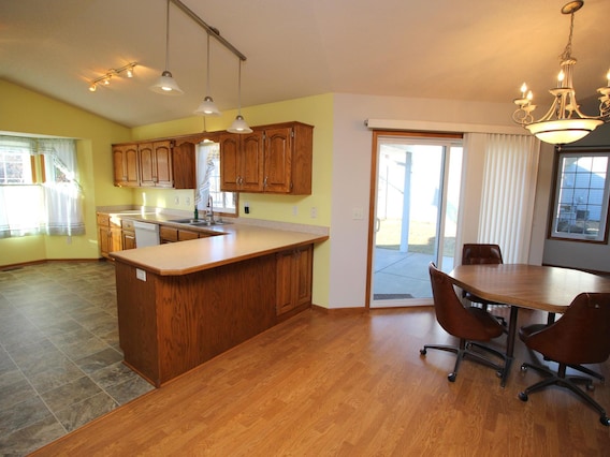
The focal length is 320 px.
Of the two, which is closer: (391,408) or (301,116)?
(391,408)

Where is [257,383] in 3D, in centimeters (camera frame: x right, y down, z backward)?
(-36, 116, -235)

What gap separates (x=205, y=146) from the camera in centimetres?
479

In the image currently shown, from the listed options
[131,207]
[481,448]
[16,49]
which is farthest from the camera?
[131,207]

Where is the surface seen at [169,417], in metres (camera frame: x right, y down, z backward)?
(-0.85, 1.19, -1.98)

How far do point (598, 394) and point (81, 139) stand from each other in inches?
287

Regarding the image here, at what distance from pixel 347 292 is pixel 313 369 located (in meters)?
1.28

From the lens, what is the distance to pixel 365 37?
2.59m

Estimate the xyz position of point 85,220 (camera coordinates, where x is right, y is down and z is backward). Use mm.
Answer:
(-3947, -144, -5635)

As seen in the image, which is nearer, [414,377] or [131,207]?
[414,377]

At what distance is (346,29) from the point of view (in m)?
2.53

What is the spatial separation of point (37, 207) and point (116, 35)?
398 centimetres

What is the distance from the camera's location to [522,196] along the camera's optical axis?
369cm

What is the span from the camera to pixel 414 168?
3.77m

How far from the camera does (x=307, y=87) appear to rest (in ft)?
11.1

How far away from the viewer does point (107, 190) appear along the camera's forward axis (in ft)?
19.0

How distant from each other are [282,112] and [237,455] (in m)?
3.38

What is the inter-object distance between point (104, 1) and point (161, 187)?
9.35 ft

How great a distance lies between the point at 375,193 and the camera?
3.58m

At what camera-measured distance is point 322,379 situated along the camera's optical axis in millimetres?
2420

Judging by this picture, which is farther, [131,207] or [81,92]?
[131,207]

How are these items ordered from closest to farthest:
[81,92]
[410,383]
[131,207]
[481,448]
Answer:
1. [481,448]
2. [410,383]
3. [81,92]
4. [131,207]

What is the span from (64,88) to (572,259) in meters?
8.63
